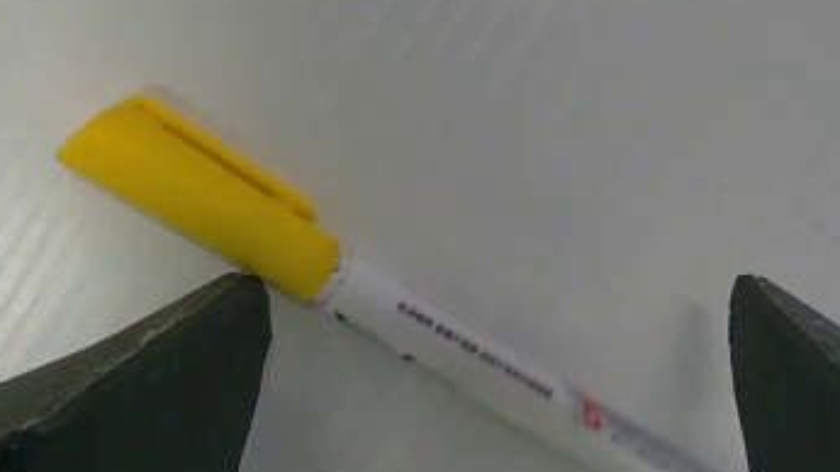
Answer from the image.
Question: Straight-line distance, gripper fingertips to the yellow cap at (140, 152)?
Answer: 6.3 cm.

